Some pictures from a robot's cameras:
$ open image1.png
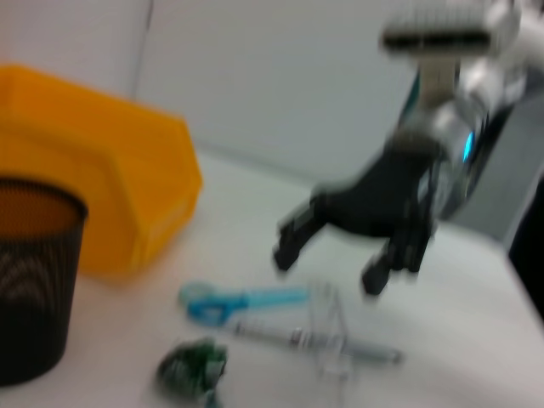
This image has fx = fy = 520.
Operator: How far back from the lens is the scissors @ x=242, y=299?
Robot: 441 mm.
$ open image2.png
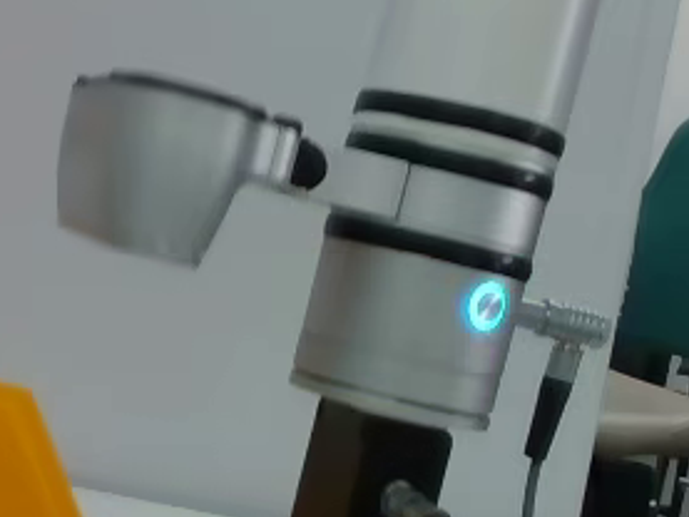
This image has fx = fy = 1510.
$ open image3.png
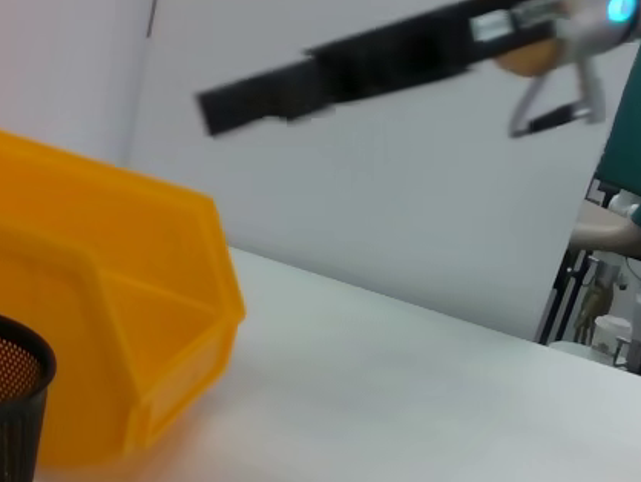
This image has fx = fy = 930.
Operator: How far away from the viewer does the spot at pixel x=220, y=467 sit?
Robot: The spot at pixel x=220, y=467 sits about 492 mm away.
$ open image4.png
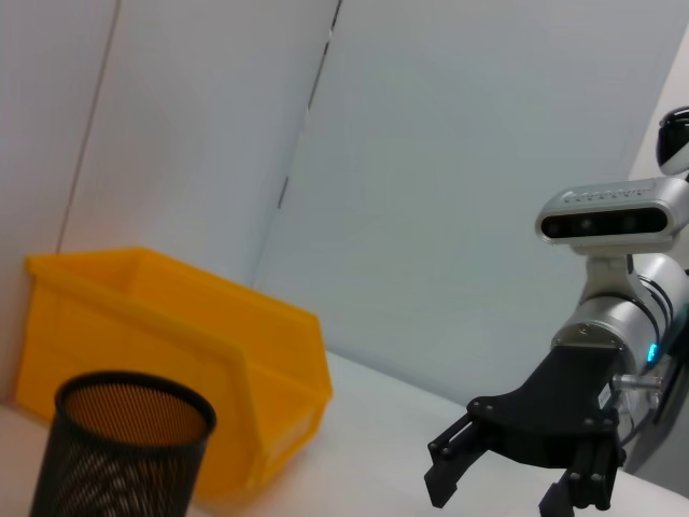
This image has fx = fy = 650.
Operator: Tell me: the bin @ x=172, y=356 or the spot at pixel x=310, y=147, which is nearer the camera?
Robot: It's the bin @ x=172, y=356.
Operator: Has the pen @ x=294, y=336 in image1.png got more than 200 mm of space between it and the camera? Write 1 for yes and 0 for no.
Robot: 1
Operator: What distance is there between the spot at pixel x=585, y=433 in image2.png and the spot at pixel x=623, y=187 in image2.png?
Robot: 139 mm
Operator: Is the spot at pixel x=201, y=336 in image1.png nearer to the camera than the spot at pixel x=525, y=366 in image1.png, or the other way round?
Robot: Looks like the spot at pixel x=201, y=336 in image1.png.
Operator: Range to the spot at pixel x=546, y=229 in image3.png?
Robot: Depth: 806 mm.
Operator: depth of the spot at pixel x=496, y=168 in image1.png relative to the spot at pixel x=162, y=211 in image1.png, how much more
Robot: Depth difference is 1509 mm.
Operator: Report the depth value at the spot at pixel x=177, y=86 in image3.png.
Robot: 851 mm, roughly.
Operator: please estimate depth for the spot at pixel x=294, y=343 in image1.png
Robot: It's roughly 412 mm from the lens.
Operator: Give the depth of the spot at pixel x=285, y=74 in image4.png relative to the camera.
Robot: It's about 775 mm away.
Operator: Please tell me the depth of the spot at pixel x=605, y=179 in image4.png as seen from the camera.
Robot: The camera is 775 mm from the spot at pixel x=605, y=179 in image4.png.
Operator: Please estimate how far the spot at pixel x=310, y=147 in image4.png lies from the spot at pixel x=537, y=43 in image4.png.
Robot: It comes to 306 mm.
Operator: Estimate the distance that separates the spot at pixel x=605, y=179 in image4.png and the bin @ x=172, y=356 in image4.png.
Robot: My estimate is 559 mm.
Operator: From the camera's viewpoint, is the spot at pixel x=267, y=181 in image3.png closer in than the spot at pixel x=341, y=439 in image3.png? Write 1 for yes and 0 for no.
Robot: 0
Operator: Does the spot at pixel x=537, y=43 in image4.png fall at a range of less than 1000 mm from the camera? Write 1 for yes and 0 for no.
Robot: 1
